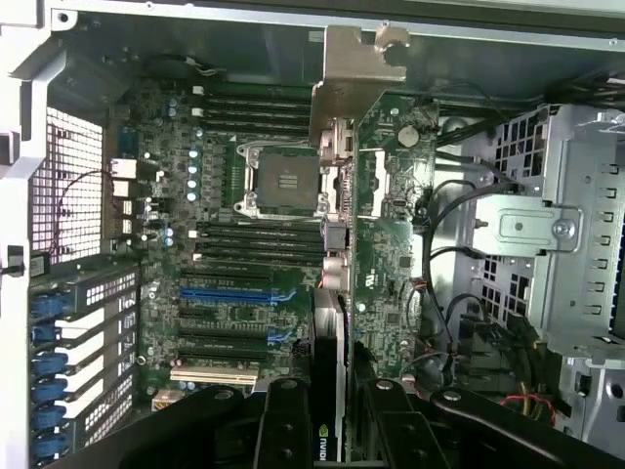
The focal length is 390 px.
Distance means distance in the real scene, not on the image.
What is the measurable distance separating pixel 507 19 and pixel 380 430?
0.244 m

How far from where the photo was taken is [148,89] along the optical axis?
1.208ft

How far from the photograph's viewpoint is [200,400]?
96 millimetres

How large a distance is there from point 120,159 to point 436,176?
0.985 feet

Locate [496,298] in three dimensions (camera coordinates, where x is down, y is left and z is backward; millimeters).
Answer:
(57, -177, -367)

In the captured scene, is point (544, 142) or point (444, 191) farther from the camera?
point (444, 191)

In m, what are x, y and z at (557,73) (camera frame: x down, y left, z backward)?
(-0.125, -0.185, -0.287)

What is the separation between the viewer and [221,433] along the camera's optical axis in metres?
0.093

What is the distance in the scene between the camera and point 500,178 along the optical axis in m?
0.370

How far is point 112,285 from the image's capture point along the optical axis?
1.080ft

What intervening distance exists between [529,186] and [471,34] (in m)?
0.150

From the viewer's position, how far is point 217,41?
0.885 ft

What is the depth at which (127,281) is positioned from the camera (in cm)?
35.7

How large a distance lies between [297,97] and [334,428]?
31.4 centimetres

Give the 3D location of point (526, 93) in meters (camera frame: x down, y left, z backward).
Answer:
(-0.131, -0.193, -0.341)

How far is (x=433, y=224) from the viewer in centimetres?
36.5

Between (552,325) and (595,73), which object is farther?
(552,325)

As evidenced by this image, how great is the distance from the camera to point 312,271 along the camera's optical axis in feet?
1.261

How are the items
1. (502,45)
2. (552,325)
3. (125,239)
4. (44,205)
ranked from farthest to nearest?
1. (125,239)
2. (552,325)
3. (44,205)
4. (502,45)

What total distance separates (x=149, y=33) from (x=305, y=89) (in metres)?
0.152

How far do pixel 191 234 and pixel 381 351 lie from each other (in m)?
0.222

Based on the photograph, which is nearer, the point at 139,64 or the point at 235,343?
the point at 139,64

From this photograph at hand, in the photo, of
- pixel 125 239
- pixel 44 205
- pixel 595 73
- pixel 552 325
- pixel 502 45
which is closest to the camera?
pixel 502 45
